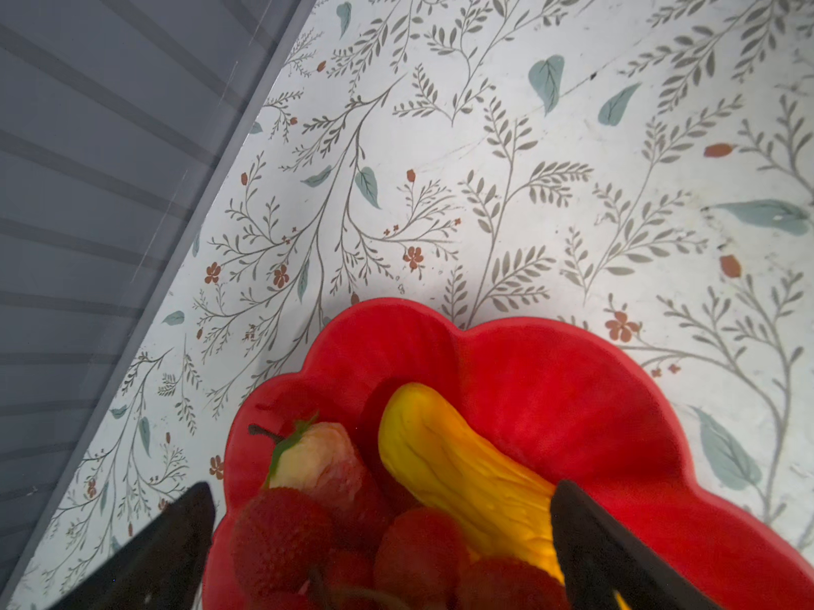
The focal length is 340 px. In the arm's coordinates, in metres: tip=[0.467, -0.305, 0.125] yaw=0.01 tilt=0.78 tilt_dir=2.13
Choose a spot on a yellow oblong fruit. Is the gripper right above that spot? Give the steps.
Yellow oblong fruit: pixel (457, 464)
Spot straight below the gripper: (451, 449)
Offset right in the picture: about 0.003 m
Offset up in the picture: about -0.005 m
Picture right, in the arm's axes = (cos(yaw), sin(yaw)) = (cos(0.01), sin(0.01)) = (1.000, 0.010)
Picture up, in the arm's axes = (-sin(yaw), cos(yaw)) = (-0.010, 1.000)
Move = offset right * picture right + offset up * picture up = 0.003 * (1.000, 0.010) + (-0.005) * (-0.010, 1.000) = (0.003, -0.005) m
New position = tip + move = (0.467, -0.305) + (0.003, -0.005) = (0.470, -0.310) m
Distance to move = sqrt(0.003^2 + (-0.005)^2) = 0.006 m
Lined up (within 0.02 m)? 0.006 < 0.02, so yes
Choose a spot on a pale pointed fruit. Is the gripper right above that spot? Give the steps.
Pale pointed fruit: pixel (315, 464)
Spot straight below the gripper: (451, 449)
Offset right in the picture: about -0.063 m
Offset up in the picture: about -0.008 m
Picture right, in the arm's axes = (cos(yaw), sin(yaw)) = (cos(0.01), sin(0.01)) = (1.000, 0.010)
Picture up, in the arm's axes = (-sin(yaw), cos(yaw)) = (-0.010, 1.000)
Move = offset right * picture right + offset up * picture up = -0.063 * (1.000, 0.010) + (-0.008) * (-0.010, 1.000) = (-0.063, -0.009) m
New position = tip + move = (0.467, -0.305) + (-0.063, -0.009) = (0.404, -0.314) m
Distance to move = sqrt((-0.063)^2 + (-0.009)^2) = 0.064 m
Lined up (within 0.02 m)? 0.064 >= 0.02, so no
